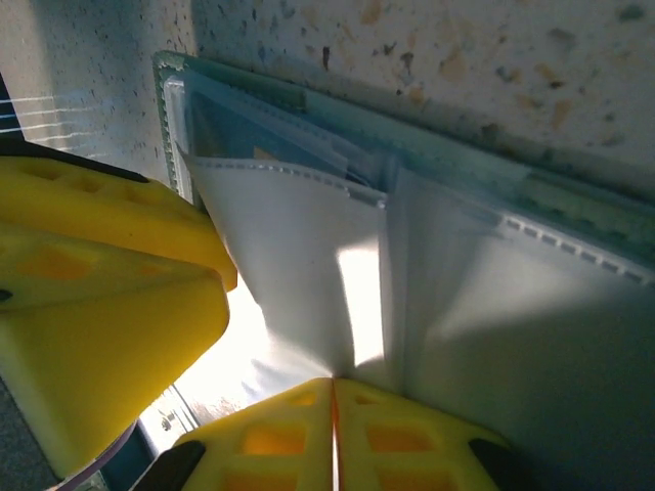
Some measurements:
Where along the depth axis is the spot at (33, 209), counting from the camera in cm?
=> 9.1
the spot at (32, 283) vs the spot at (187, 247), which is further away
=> spot at (187, 247)
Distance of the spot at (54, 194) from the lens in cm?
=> 9.1
